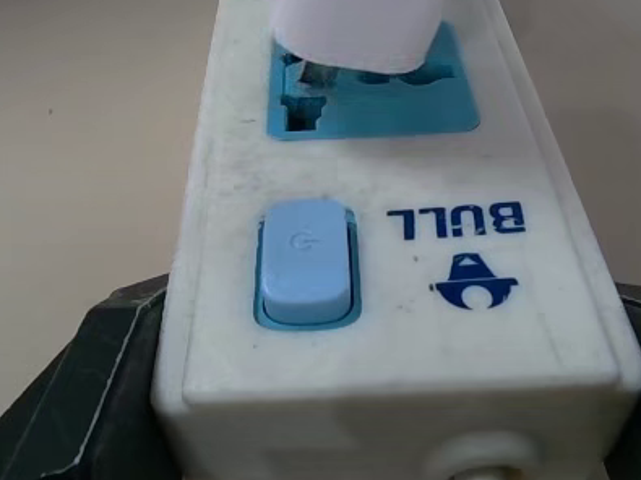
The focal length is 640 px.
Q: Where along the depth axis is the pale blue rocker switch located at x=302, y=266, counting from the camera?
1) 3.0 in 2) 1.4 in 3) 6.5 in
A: 1
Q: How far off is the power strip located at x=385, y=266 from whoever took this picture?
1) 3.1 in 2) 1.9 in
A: 1
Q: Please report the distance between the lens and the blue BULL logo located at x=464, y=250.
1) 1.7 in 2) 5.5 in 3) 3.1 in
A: 3
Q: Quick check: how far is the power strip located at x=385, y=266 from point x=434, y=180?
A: 0.6 in
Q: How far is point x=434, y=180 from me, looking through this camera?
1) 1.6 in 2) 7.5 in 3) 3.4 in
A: 3
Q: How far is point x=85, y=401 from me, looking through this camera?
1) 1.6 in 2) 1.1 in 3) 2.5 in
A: 3
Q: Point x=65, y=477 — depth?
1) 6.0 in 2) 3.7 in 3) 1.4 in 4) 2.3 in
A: 4
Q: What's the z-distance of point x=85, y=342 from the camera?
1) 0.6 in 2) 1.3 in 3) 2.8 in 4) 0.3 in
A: 3
